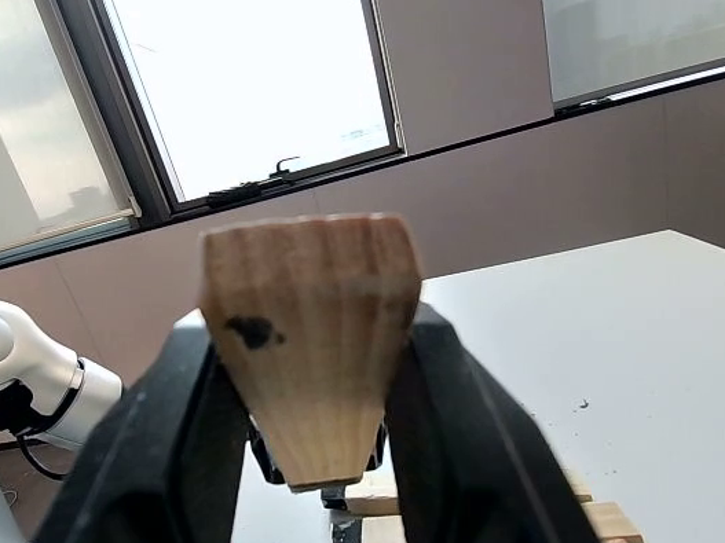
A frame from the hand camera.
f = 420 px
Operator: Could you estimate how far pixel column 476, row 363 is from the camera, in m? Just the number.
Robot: 0.071
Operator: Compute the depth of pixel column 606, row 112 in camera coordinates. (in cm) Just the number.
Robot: 129.1
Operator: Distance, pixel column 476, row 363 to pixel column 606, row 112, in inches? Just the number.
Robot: 58.3
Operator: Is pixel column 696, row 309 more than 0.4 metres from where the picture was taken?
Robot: yes
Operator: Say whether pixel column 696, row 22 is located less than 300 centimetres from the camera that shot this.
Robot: yes
